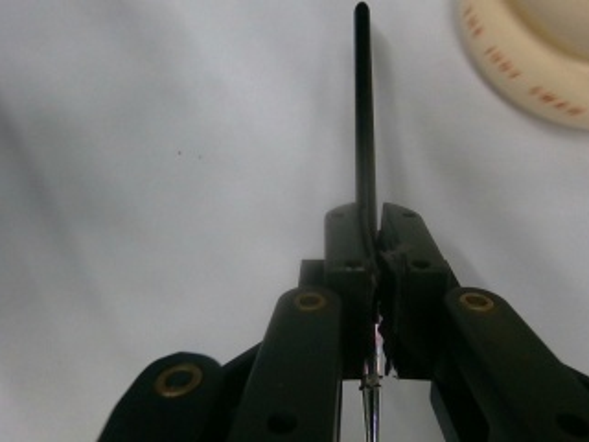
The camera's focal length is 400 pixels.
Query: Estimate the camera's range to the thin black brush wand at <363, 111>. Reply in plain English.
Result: The thin black brush wand at <363, 111> sits about 12.1 cm away.
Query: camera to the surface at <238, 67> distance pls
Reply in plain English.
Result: It's about 16.2 cm away.
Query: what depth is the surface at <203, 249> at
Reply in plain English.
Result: The camera is 14.6 cm from the surface at <203, 249>.
